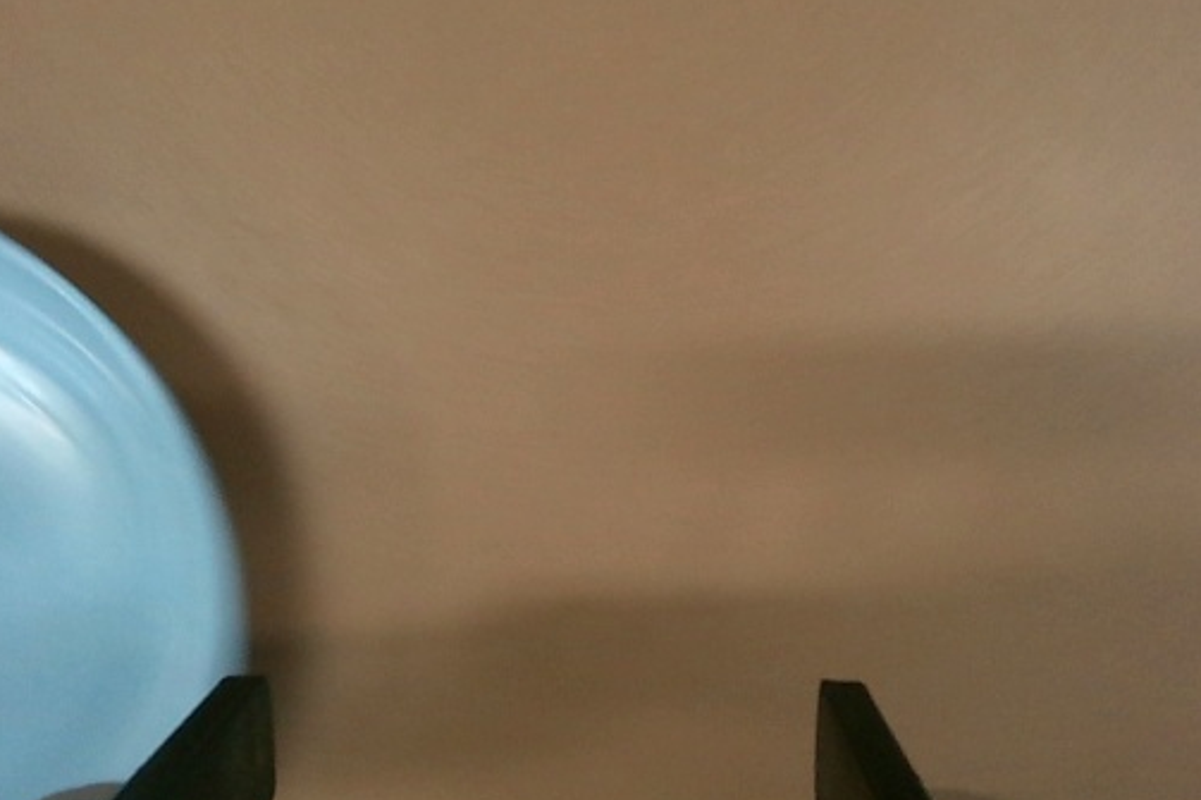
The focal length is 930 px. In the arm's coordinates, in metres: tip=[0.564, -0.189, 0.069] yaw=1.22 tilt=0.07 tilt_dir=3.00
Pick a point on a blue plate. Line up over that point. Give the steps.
Blue plate: pixel (34, 574)
Where the gripper would land: (567, 616)
Error right in the picture ≈ -0.137 m
Error up in the picture ≈ 0.015 m
Picture right, in the arm's axes = (cos(yaw), sin(yaw)) = (cos(1.22), sin(1.22)) = (0.344, 0.939)
Picture up, in the arm's axes = (-sin(yaw), cos(yaw)) = (-0.939, 0.344)
Move = error right × picture right + error up × picture up = -0.137 × (0.344, 0.939) + 0.015 × (-0.939, 0.344) = (-0.061, -0.123) m
Goal = tip + move = (0.564, -0.189) + (-0.061, -0.123) = (0.503, -0.312) m
Distance to move = √((-0.061)² + (-0.123)²) = 0.137 m
Lined up before the move (within 0.02 m)? 0.137 ≥ 0.02, so no
